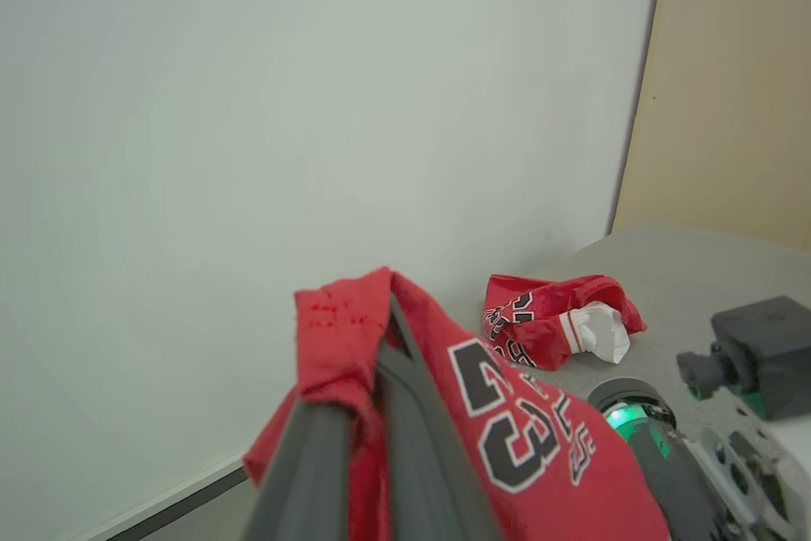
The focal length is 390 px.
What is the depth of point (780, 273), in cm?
70.2
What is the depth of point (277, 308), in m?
0.73
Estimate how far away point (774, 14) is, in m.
1.01
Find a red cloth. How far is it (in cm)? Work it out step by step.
Position in the image: (533, 338)
Edge pixels: (564, 281), (564, 361)
Size in pixels = 361 − 281 = 80 px
Actual size ≈ 11.0 cm
Depth = focal length × actual size ÷ size in pixels = 390 × 11.0 ÷ 80 = 53.6 cm
